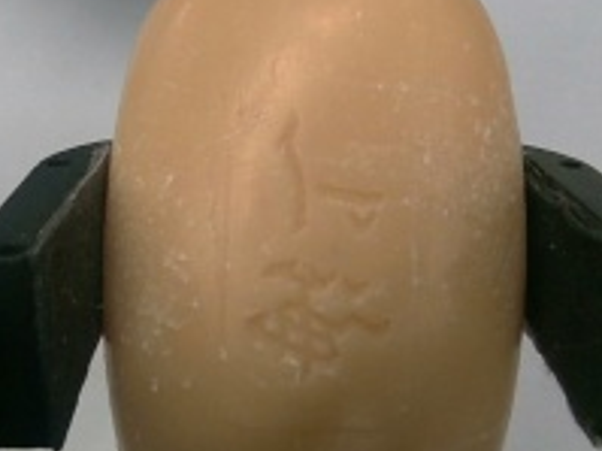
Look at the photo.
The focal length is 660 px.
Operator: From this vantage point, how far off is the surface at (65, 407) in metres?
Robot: about 0.082 m
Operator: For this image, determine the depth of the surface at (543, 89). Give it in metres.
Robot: about 0.205 m
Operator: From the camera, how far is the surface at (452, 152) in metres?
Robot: about 0.087 m
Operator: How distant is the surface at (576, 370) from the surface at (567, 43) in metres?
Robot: about 0.148 m
